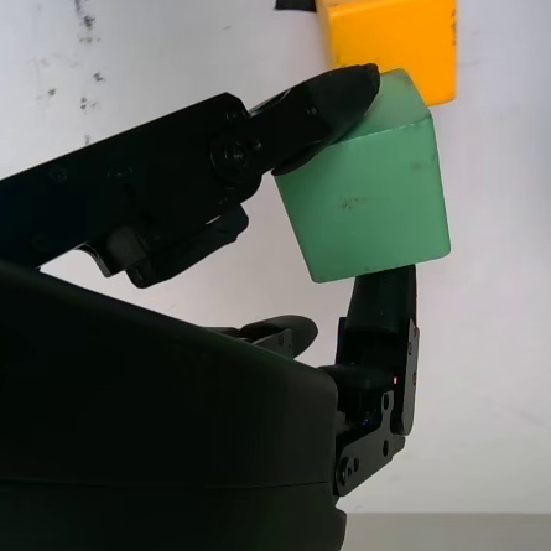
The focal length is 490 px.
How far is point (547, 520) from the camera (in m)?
0.637
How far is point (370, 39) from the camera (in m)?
0.188
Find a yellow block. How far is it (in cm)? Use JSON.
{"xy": [393, 21], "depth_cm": 18.4}
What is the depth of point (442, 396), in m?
0.481
